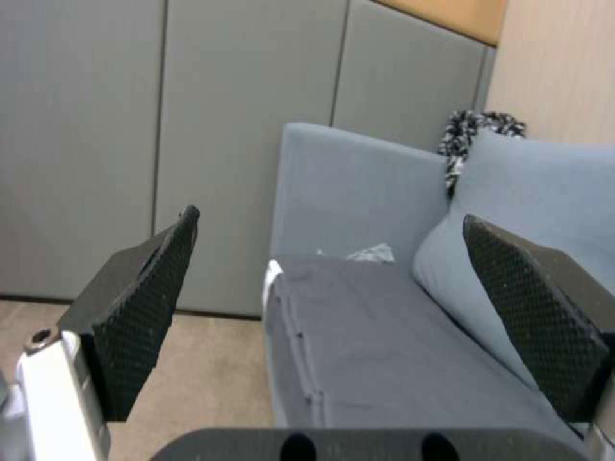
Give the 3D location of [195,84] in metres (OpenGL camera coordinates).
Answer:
(-0.344, 0.341, -0.948)

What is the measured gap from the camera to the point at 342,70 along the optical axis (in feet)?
3.339

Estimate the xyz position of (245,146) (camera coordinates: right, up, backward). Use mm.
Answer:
(-204, 209, -1007)

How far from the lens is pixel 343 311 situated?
1.966 ft

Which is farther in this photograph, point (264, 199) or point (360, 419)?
point (264, 199)

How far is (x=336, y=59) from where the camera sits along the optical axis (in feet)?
3.303

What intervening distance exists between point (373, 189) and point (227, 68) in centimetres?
52.7

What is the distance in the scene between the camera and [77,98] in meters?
0.894

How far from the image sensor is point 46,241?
95.3 cm

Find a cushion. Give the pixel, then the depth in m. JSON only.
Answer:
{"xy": [512, 211], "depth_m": 0.650}

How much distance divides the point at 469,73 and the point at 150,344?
49.85 inches

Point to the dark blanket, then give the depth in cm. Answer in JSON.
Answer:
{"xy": [359, 346], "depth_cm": 50.4}

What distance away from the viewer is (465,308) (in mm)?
636

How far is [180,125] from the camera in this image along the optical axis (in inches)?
37.82

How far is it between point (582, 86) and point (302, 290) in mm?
863

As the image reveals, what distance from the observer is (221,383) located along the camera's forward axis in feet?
2.737

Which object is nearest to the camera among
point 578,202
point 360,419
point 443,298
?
point 360,419

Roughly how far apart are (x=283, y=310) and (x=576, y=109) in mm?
895

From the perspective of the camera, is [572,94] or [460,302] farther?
[572,94]
